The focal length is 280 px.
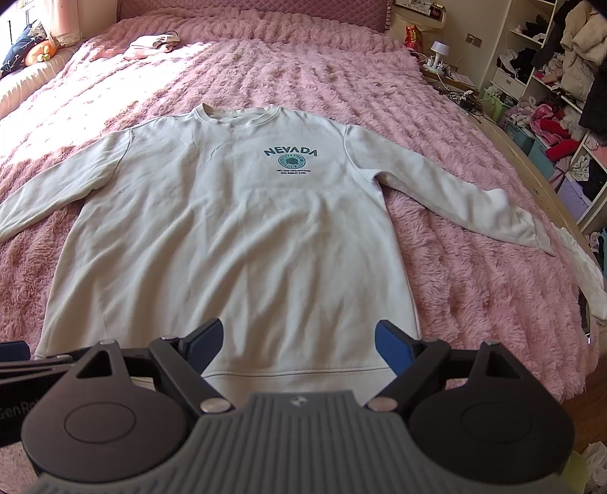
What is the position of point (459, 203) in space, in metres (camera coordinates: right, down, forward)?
(0.298, -0.098, 0.460)

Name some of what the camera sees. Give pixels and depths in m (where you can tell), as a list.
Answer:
- bedside lamp [439, 51]: 1.172 m
- soft toy [38, 53]
- pink fluffy bedspread [474, 274]: 0.360 m
- pale grey-white long-sleeved sweatshirt [235, 236]: 0.350 m

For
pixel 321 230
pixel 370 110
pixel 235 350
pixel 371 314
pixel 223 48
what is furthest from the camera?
pixel 223 48

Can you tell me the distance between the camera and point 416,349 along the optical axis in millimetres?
93

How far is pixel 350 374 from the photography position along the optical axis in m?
0.271

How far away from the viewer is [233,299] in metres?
0.299

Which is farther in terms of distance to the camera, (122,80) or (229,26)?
(229,26)

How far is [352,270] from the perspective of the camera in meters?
0.347

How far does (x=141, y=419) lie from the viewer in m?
0.046

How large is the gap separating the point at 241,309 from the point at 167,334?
0.085 metres

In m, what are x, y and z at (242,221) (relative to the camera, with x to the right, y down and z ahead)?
(-0.074, -0.045, 0.367)

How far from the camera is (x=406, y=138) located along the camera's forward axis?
1.930 ft

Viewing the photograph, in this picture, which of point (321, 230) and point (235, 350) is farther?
point (321, 230)

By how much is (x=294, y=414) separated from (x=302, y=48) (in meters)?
1.602

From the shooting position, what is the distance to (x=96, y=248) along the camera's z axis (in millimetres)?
299

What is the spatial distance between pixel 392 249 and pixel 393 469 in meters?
0.345

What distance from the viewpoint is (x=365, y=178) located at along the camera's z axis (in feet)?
1.477

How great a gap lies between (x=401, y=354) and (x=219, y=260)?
0.263 meters
